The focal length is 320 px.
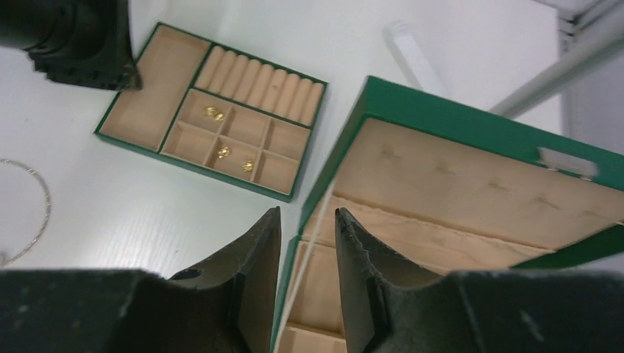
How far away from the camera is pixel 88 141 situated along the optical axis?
0.34 meters

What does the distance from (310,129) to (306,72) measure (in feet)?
0.31

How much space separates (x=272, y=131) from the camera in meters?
0.38

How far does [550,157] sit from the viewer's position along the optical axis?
170mm

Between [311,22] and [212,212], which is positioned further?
[311,22]

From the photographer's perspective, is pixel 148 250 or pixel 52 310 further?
pixel 148 250

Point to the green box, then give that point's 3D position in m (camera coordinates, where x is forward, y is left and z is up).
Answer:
[456,169], at (0.204, -0.094, 0.005)

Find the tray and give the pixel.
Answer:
(151, 110)

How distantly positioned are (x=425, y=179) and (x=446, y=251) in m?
0.10

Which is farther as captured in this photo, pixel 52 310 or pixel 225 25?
pixel 225 25

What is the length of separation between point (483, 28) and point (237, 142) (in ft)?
1.43

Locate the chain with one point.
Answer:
[47, 202]

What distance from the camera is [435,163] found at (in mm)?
202

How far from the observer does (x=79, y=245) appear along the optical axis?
1.036 ft

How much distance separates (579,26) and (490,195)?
0.58 meters

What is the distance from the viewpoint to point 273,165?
1.214ft

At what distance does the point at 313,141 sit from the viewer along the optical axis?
1.285ft

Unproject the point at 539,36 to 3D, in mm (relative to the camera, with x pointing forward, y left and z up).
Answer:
(522, -380, 234)

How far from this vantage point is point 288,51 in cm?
42.2

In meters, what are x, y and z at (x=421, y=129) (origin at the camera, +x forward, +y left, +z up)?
(0.167, -0.058, 0.025)
